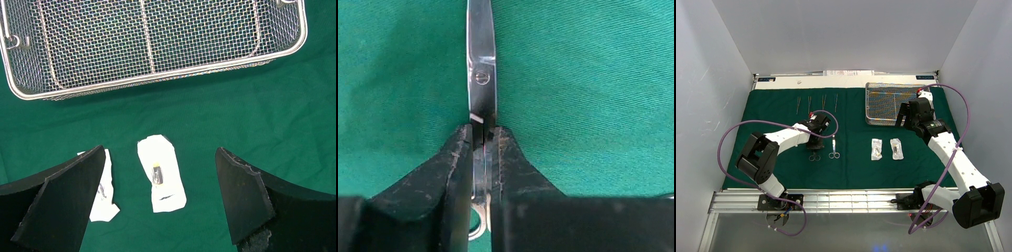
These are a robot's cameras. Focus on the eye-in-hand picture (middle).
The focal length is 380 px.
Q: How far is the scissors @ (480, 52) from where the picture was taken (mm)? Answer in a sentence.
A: That's 130 mm.
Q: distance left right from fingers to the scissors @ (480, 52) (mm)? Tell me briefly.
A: Maybe 1 mm to the left.
